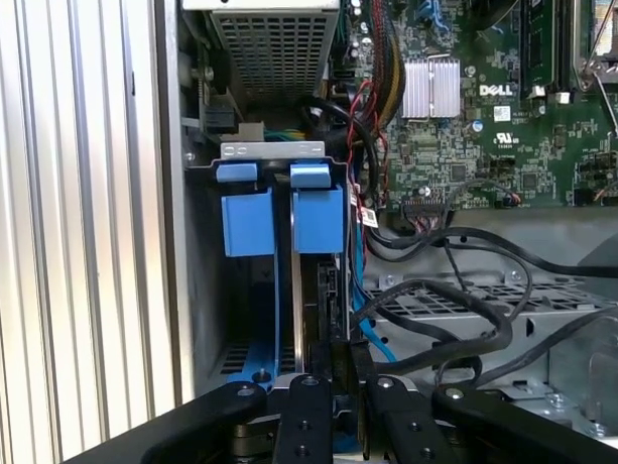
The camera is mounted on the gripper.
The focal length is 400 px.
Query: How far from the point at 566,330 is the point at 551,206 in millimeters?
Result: about 138mm
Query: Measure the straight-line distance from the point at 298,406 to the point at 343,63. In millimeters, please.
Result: about 267mm
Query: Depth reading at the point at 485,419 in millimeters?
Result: about 89mm
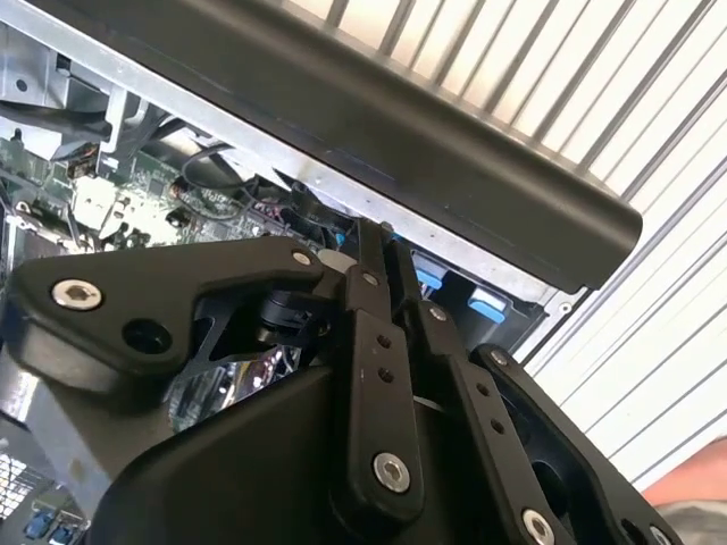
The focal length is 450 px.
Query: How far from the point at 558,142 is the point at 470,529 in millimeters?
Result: about 286mm
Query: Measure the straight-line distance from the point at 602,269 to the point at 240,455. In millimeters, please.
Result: about 152mm
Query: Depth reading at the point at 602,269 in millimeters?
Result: about 169mm
